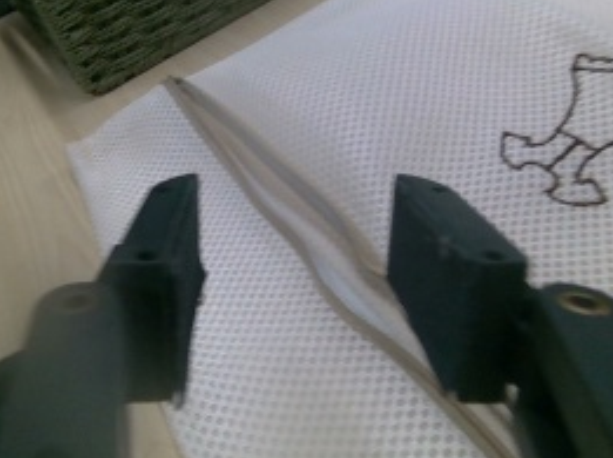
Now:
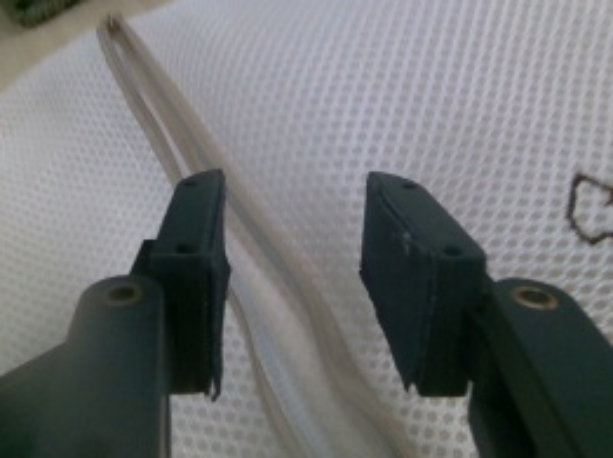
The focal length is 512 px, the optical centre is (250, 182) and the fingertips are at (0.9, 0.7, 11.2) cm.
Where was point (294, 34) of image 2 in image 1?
[307, 74]
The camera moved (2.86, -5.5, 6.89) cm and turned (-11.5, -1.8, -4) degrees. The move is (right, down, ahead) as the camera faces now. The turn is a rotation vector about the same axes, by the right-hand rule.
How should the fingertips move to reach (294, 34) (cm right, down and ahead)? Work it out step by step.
In image 1: (307, 74)
Lens distortion: small
Corrected for the turn = (307, 74) rotated by (11.5, 1.8, 4) degrees = (339, -35)
Disparity in y = -35 - 34 = -69 px
Pixels from centre = -35 - 182 = -217 px
Depth = (focal length * move down - pixels from centre * move ahead) / disparity = (512 * (-5.5) - (-217) * 6.89) / (-69) = (-2816 - (-1495.13)) / (-69) = -1320.87 / (-69) = 19.1 cm
Right of the camera = (x - centre x) * depth / focal length = (294 - 250) * 19.1 / 512 = 1.6 cm
Down from the camera = (y - centre y) * depth / focal length = (34 - 182) * 19.1 / 512 = -5.5 cm
From the fingertips = (right, down, depth) - fingertips = (1.6, -5.5, 19.1) - (0.9, 0.7, 11.2) = (0.7, -6.2, 7.9) cm
Between the fingers? no
